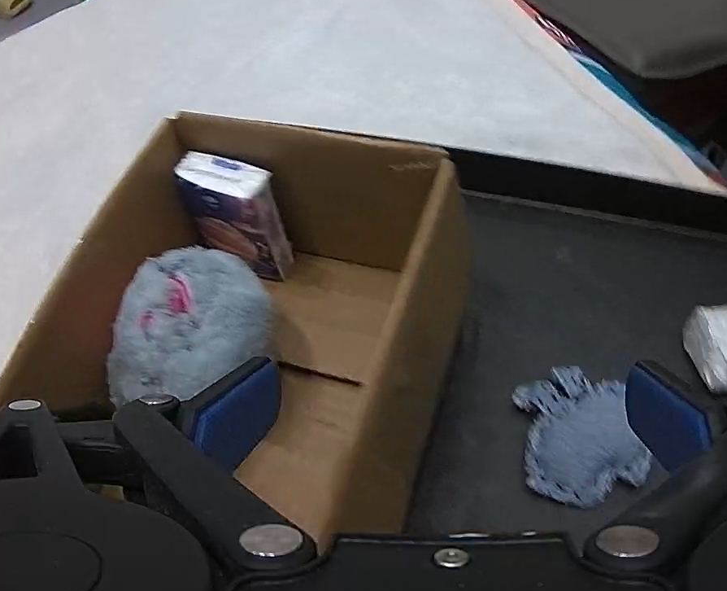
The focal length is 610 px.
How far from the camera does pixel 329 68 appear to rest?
46.6 centimetres

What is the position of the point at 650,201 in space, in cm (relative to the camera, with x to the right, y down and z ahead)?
(16.4, -5.2, 31.7)

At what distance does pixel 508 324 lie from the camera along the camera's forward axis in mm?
314

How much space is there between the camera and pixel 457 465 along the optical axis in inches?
10.99

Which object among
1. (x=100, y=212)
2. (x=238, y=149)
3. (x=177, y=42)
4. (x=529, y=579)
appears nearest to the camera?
(x=529, y=579)

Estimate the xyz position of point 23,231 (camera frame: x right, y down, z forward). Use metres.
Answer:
(-0.269, -0.041, 0.420)

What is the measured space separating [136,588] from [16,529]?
1.9 centimetres

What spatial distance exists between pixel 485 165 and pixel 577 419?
160 millimetres

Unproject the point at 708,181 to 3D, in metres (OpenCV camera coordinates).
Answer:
(0.217, -0.069, 0.332)

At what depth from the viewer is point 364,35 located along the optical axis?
1.583ft

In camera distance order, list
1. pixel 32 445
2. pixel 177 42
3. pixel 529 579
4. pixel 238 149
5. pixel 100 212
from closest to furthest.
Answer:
pixel 529 579 < pixel 32 445 < pixel 100 212 < pixel 238 149 < pixel 177 42

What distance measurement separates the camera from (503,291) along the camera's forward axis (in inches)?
12.80

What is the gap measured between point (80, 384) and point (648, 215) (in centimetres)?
32.2

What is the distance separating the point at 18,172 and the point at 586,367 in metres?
0.473

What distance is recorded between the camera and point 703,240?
31.6 cm

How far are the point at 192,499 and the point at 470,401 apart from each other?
0.239 m

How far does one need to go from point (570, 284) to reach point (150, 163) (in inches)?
9.16

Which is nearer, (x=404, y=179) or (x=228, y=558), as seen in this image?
(x=228, y=558)

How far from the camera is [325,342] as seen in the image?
31.6 cm

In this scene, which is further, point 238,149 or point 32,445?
point 238,149

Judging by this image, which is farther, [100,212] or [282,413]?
[282,413]

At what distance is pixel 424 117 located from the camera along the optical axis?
41.3cm

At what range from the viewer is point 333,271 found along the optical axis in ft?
1.120
